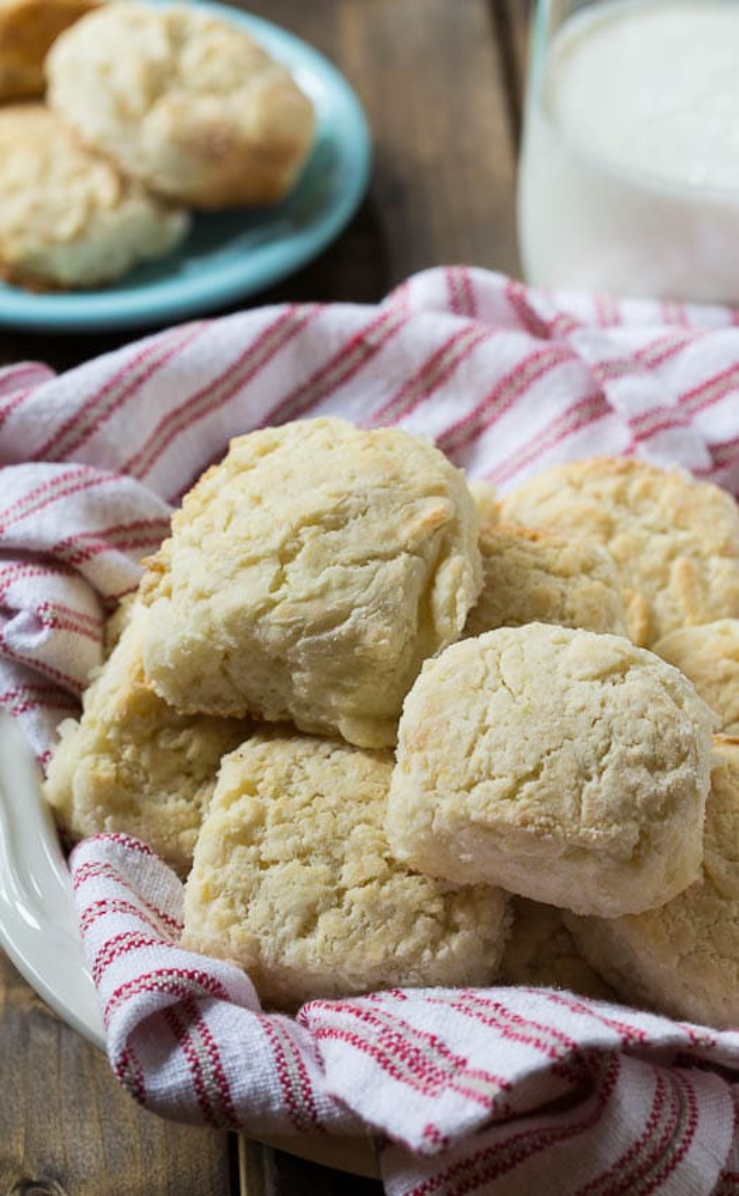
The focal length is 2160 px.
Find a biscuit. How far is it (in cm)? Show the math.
Position in the image: (311, 580)
Edge pixels: (159, 692), (458, 470)
Size in pixels = sqrt((458 - 159)^2 + (692 - 470)^2) = 372 px
True size: about 6.8 cm
Distance = focal length * true size / size in pixels = 2160 * 6.8 / 372 = 39.5 cm
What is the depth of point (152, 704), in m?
0.411
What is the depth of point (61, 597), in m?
0.437
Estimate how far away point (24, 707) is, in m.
0.423
